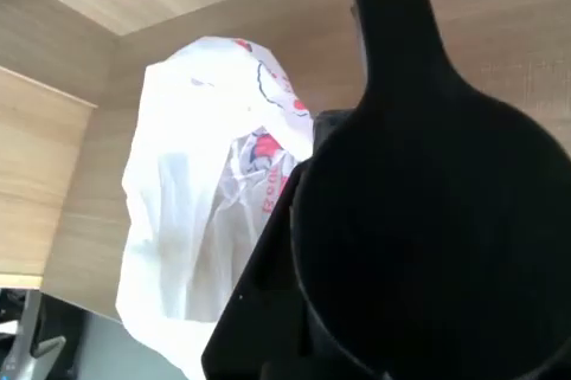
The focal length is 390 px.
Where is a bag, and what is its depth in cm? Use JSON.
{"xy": [222, 143], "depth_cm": 44.8}
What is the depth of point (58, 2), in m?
0.640
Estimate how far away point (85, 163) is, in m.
0.670
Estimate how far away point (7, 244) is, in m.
0.611
